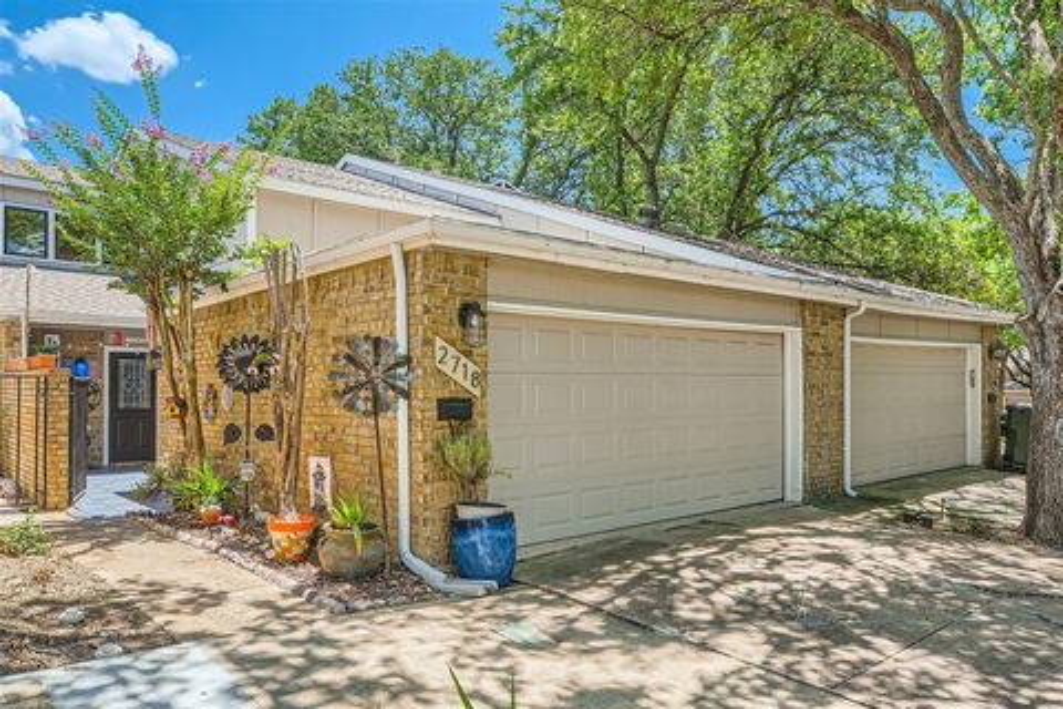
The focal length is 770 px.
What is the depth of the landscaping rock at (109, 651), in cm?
443.8
